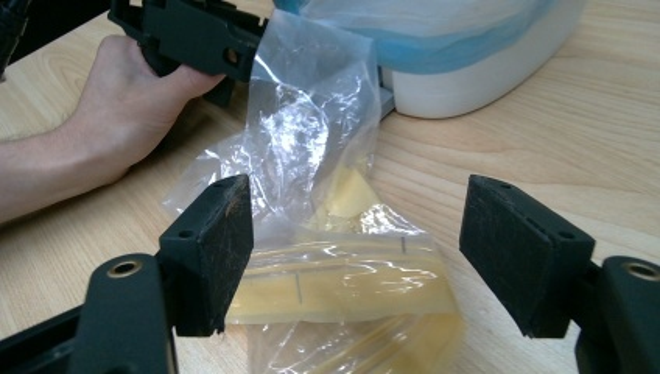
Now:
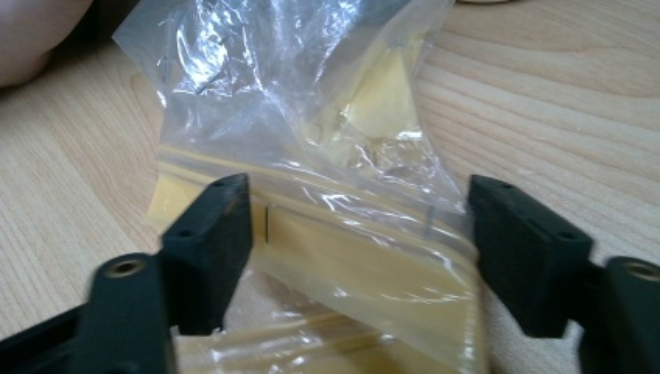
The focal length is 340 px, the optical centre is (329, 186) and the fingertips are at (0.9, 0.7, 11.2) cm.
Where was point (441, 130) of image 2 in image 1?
[405, 210]
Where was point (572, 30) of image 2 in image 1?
[494, 137]
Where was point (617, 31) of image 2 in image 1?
[523, 138]
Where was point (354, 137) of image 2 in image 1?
[339, 223]
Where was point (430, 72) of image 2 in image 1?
[399, 170]
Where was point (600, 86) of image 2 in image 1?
[512, 176]
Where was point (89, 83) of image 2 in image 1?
[160, 181]
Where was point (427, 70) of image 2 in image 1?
[396, 168]
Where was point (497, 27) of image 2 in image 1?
[445, 135]
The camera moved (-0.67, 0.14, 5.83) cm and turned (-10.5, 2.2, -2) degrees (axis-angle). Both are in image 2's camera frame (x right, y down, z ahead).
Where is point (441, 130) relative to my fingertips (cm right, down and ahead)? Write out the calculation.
In image 1: (405, 210)
Lens distortion: small
With the camera's turn undone = (405, 210) rotated by (10.5, -2.2, 2) degrees = (392, 150)
Shift in x = 392 - 441 = -49 px
Pixels from centre = 392 - 329 = 63 px
Depth = (focal length * move right - pixels from centre * move ahead) / shift = (340 * (-0.67) - 63 * 5.83) / (-49) = (-227.8 - 367.29) / (-49) = -595.09 / (-49) = 12.1 cm
Right of the camera = (x - centre x) * depth / focal length = (441 - 329) * 12.1 / 340 = 4.0 cm
Down from the camera = (y - centre y) * depth / focal length = (130 - 186) * 12.1 / 340 = -2.0 cm
From the fingertips = (right, down, depth) - fingertips = (4.0, -2.0, 12.1) - (0.9, 0.7, 11.2) = (3.1, -2.7, 0.9) cm
Would closing now pinch that exact spot? no
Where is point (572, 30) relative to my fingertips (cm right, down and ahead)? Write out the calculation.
In image 1: (494, 137)
Lens distortion: small
With the camera's turn undone = (494, 137) rotated by (10.5, -2.2, 2) degrees = (487, 78)
Shift in x = 487 - 572 = -85 px
Pixels from centre = 487 - 329 = 158 px
Depth = (focal length * move right - pixels from centre * move ahead) / shift = (340 * (-0.67) - 158 * 5.83) / (-85) = (-227.8 - 921.14) / (-85) = -1148.94 / (-85) = 13.5 cm
Right of the camera ~ 9.8 cm
Down from the camera ~ -6.3 cm
From the fingertips = (right, down, depth) - fingertips = (9.8, -6.3, 13.5) - (0.9, 0.7, 11.2) = (8.9, -7.0, 2.3) cm
Would closing now pinch that exact spot? no
